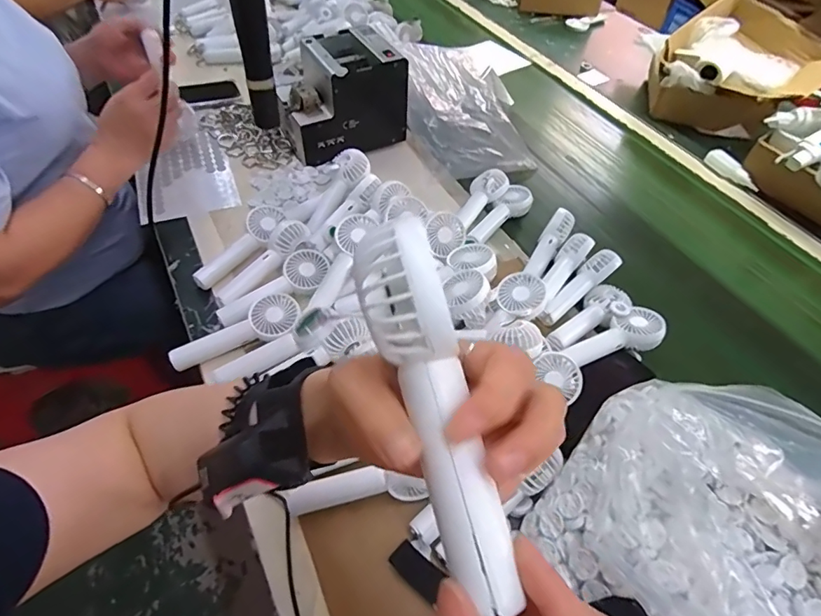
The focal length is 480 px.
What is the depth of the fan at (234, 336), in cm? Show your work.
Endpoints: (171, 364), (297, 302)
Real span ≈ 15.8 cm
Apparent span = sqrt((297 - 171)^2 + (364 - 302)^2) = 140 px
Depth = focal length * real span / apparent span = 480 * 15.8 / 140 = 54.2 cm
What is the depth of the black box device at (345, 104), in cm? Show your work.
Endpoints: (321, 34), (321, 164)
Real span ≈ 20.9 cm
Apparent span = 164 - 34 = 130 px
Depth = focal length * real span / apparent span = 480 * 20.9 / 130 = 77.2 cm
